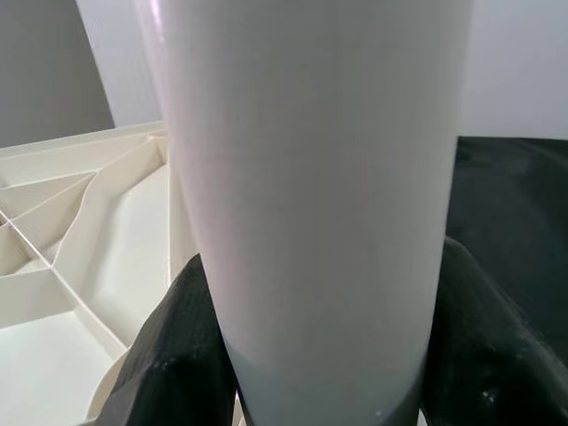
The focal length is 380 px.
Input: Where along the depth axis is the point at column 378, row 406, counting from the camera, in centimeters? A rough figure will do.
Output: 6 centimeters.
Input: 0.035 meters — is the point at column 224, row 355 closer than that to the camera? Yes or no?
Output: No.
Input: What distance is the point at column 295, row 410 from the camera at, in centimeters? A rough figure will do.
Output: 6 centimeters.
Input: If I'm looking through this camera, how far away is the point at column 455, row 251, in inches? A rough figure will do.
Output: 3 inches.
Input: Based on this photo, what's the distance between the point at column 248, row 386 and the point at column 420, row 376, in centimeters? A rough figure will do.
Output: 3 centimeters.
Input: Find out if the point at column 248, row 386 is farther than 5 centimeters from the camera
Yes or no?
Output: Yes.
